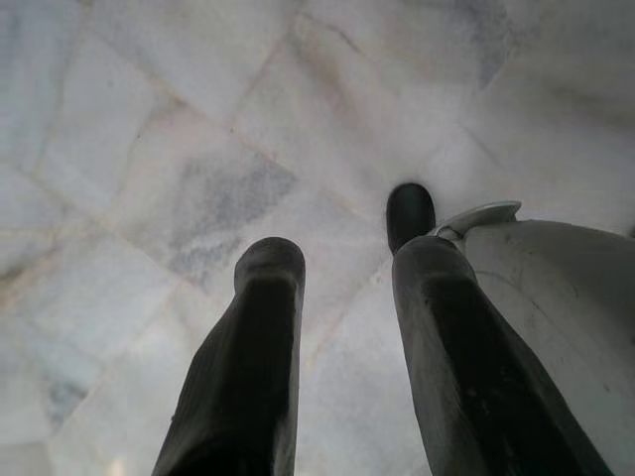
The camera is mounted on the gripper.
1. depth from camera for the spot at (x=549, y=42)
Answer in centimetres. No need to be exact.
About 51 cm.
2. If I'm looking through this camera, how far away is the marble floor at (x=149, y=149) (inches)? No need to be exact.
Around 24 in.
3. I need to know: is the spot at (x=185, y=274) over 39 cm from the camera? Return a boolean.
true
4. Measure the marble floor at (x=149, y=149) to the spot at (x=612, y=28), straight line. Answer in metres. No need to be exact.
roughly 0.64 m
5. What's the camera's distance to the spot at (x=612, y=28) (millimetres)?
It's 504 mm away.
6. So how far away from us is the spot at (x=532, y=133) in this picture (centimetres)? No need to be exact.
Somewhere near 53 cm.
